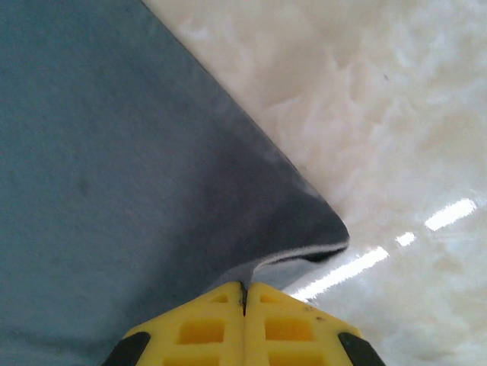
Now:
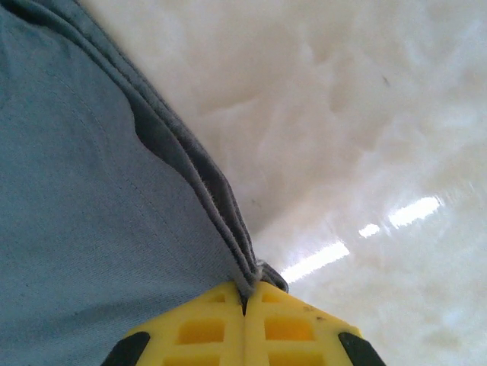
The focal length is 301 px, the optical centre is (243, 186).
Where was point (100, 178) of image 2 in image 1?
[194, 157]
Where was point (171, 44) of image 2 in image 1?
[244, 65]
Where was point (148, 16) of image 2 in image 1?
[229, 48]
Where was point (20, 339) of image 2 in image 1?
[129, 285]
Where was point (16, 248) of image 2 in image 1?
[131, 213]
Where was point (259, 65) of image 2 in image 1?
[301, 73]
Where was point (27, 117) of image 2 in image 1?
[146, 119]
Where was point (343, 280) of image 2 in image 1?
[369, 221]
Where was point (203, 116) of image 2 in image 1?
[265, 109]
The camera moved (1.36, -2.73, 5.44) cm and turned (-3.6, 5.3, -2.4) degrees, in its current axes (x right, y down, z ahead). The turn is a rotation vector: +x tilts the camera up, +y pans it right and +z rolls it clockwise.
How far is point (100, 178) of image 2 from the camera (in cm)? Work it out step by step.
Same point in image 1: (194, 157)
Lens distortion: small
Corrected for the turn = (194, 157) rotated by (3.6, -5.3, 2.4) degrees = (166, 134)
Shift in x = 166 - 100 = 66 px
Pixels from centre = 166 - 243 = -77 px
Depth = (focal length · move right - pixels from centre · move ahead) / shift = (301 · 1.36 - (-77) · 5.44) / 66 = (409.36 - (-418.88)) / 66 = 828.24 / 66 = 12.5 cm
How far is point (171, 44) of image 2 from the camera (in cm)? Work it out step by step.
Same point in image 1: (244, 65)
Lens distortion: small
Corrected for the turn = (244, 65) rotated by (3.6, -5.3, 2.4) degrees = (221, 42)
Shift in x = 221 - 171 = 50 px
Pixels from centre = 221 - 243 = -22 px
Depth = (focal length · move right - pixels from centre · move ahead) / shift = (301 · 1.36 - (-22) · 5.44) / 50 = (409.36 - (-119.68)) / 50 = 529.04 / 50 = 10.6 cm
